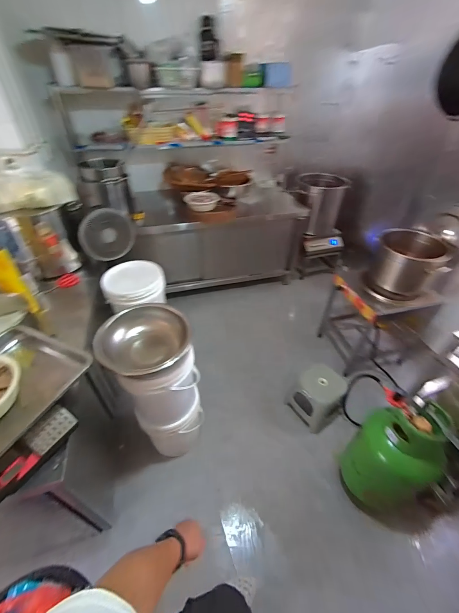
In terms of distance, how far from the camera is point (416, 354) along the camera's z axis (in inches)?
78.35

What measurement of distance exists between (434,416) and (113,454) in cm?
158.1

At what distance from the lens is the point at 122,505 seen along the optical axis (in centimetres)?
127.3

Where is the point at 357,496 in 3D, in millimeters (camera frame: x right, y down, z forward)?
(658, 970, 1383)

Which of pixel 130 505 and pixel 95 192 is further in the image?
pixel 95 192

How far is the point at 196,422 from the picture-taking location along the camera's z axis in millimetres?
1462

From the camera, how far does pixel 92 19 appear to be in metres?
1.730

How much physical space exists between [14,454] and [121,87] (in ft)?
8.114

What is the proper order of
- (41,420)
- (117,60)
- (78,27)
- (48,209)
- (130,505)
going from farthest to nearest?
(117,60), (78,27), (48,209), (130,505), (41,420)

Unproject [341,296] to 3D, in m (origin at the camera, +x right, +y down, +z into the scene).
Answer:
(0.831, -0.071, 2.005)

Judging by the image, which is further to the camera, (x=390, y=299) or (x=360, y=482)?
(x=390, y=299)

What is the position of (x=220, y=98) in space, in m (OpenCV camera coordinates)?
(-0.072, -1.702, 2.208)

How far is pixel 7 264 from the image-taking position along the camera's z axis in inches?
44.41

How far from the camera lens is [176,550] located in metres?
0.502

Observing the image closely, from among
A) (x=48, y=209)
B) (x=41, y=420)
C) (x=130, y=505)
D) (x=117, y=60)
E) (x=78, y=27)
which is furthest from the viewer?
(x=117, y=60)

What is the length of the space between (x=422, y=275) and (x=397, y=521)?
4.367 feet

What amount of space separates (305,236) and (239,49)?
5.265ft

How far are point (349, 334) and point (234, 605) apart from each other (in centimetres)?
173.9

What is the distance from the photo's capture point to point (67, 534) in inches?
45.85

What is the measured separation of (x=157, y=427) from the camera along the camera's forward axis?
126.6cm

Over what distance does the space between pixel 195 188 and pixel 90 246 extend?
1224 millimetres

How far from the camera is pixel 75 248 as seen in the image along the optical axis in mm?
1554
